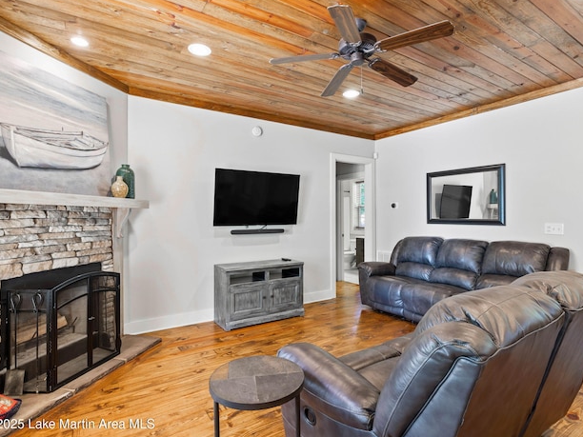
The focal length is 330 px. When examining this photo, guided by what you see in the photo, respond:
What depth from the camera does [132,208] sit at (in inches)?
137

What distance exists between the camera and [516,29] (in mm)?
2416

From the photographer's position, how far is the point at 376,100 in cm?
395

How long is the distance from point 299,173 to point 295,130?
2.00ft

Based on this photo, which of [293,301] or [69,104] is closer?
[69,104]

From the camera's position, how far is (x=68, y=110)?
8.87 ft

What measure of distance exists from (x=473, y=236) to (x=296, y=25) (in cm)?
346

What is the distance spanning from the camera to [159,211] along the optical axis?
12.1 ft

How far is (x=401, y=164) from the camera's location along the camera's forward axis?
17.1ft

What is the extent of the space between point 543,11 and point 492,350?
2.45 metres

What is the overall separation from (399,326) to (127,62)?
3.94 meters

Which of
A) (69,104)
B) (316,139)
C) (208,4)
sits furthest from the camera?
(316,139)

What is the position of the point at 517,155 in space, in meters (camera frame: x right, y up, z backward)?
(2.65, 0.74, -3.89)

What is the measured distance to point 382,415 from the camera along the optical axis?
114 cm

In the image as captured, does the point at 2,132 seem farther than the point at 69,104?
No

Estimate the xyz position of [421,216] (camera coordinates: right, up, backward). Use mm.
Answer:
(1931, 30, -4934)

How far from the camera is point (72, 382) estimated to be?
241cm

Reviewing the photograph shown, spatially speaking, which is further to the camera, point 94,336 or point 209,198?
point 209,198

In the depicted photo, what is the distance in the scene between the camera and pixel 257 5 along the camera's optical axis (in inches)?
82.9

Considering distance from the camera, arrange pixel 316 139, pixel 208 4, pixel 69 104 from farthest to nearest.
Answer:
pixel 316 139
pixel 69 104
pixel 208 4

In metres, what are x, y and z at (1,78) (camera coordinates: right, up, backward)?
(-1.96, 0.94, -2.21)

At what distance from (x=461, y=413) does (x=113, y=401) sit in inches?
89.6

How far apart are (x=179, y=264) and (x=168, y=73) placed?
2.03m
